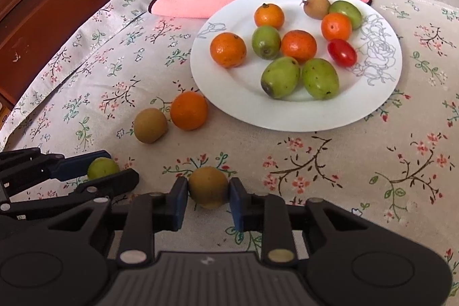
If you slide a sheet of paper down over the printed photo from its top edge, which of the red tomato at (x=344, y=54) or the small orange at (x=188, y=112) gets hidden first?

the red tomato

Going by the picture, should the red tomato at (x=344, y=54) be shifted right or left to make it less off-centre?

left

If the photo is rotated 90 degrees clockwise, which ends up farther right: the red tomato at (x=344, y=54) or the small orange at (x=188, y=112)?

the red tomato

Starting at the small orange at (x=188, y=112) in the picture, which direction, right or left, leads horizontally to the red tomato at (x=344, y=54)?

right

